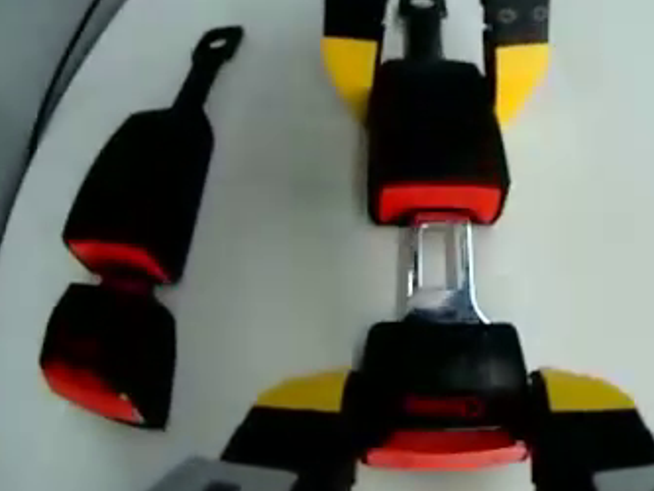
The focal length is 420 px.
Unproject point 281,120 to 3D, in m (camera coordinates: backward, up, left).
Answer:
(-0.192, 0.058, 0.023)

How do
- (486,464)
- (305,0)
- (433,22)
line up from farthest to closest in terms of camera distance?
(305,0) → (433,22) → (486,464)

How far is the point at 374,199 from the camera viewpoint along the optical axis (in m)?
0.142

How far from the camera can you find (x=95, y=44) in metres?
0.251

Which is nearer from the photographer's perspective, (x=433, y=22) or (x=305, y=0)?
(x=433, y=22)

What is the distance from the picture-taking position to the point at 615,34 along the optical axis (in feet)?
0.650

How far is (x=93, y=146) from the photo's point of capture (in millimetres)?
203

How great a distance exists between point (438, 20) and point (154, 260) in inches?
6.74

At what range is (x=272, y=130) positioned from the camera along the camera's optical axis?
190 mm

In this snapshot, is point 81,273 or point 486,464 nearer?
point 486,464

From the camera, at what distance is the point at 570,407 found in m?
0.078

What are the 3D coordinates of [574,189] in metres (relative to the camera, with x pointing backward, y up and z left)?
(-0.156, 0.023, -0.107)

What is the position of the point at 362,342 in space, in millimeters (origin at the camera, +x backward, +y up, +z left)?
(-144, -34, -11)

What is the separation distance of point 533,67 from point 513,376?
11.2 cm

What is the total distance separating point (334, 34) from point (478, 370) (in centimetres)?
12.2

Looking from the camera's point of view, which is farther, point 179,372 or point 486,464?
point 179,372

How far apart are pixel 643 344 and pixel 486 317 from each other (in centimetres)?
6.6

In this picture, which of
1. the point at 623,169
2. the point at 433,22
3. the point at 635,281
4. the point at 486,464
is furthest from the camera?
the point at 433,22

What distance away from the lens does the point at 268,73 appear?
0.208m

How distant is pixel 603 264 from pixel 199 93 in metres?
0.205

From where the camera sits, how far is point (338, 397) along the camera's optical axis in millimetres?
95

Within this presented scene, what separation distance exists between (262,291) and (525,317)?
98 mm

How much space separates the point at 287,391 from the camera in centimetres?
9.8
